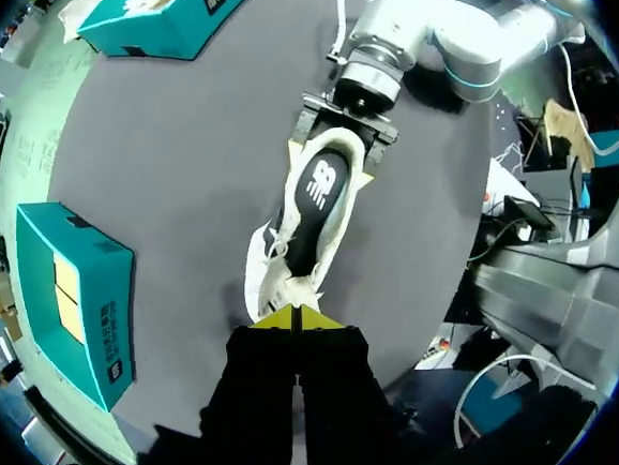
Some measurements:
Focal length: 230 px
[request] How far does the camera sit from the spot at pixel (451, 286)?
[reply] Approx. 0.377m
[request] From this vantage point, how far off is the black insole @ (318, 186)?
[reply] Approx. 0.290m
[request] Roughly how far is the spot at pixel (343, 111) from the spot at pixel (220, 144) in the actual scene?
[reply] Approx. 0.188m
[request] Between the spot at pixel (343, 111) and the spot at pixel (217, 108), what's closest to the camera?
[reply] The spot at pixel (343, 111)
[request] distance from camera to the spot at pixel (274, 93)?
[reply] Approx. 0.306m
